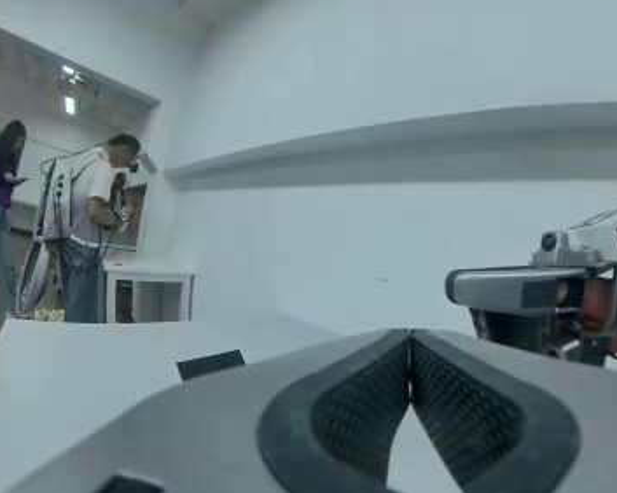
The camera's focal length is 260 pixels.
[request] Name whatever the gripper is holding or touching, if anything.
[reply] Nothing; its fingers are closed and empty.
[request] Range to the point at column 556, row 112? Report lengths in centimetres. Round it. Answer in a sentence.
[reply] Measured from the camera, the point at column 556, row 112 is 40cm away.
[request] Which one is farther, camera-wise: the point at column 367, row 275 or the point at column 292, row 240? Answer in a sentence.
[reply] Of the point at column 367, row 275 and the point at column 292, row 240, the one farther from the camera is the point at column 292, row 240.
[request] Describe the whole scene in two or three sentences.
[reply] The view looks past a gripper with dark, textured fingers toward plain white walls, with a ledge running along one of them. On the right is a grey and black mechanical device. On the left, beyond a wide opening, one person wears bulky equipment with cables on their back and another person with long dark hair stands behind them.
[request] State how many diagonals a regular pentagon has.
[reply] A regular pentagon has five diagonals.
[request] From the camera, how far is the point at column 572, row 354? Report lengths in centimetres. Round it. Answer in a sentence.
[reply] Looking through the camera, the point at column 572, row 354 is about 13cm away.
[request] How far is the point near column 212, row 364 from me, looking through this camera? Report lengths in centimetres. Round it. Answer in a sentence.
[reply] The camera sees the point near column 212, row 364 at a depth of 43cm.
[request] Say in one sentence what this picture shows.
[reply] A robot gripper is seen over a white surface in a white-walled room, with another mechanical device on the right and two people in the background on the left.
